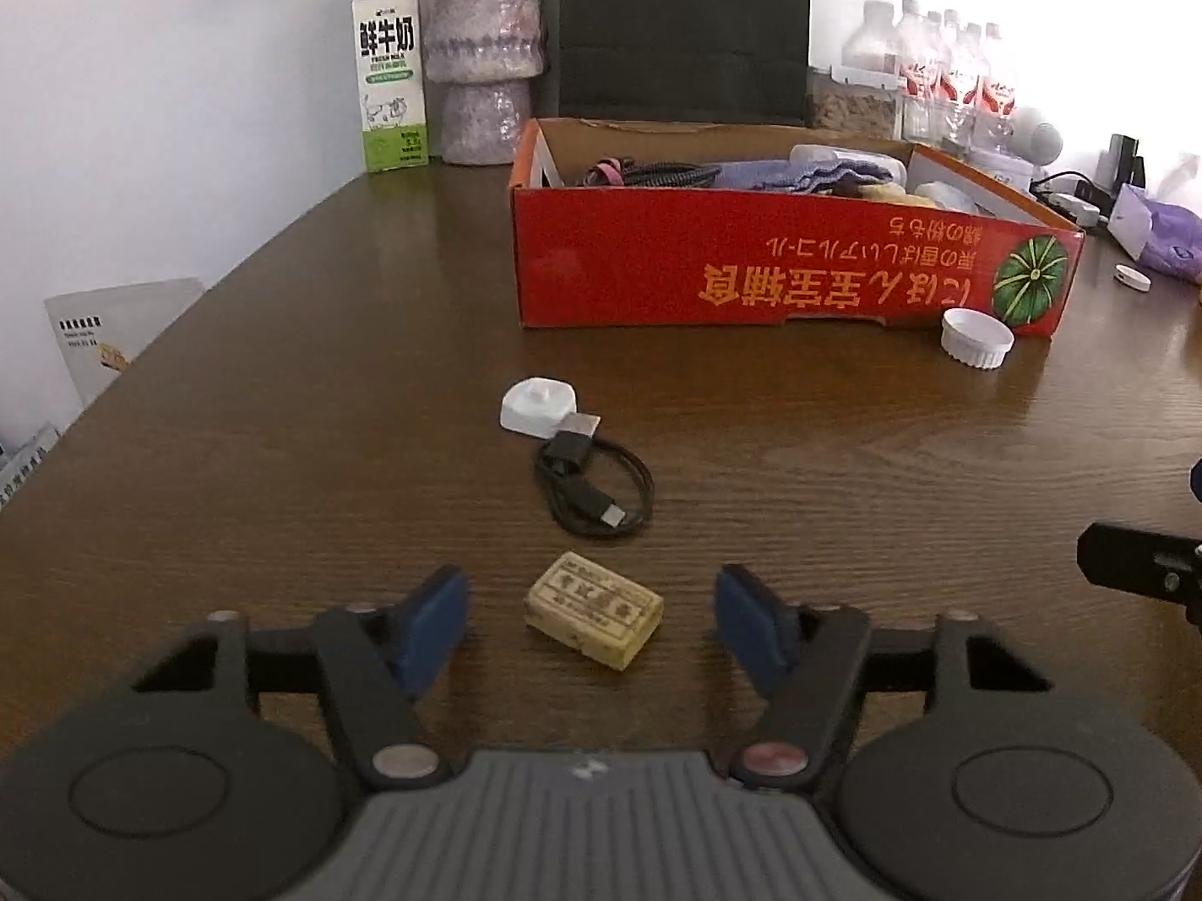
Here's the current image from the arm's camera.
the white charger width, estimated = 0.027 m
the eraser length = 0.033 m
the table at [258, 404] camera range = 0.256 m
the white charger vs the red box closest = the white charger
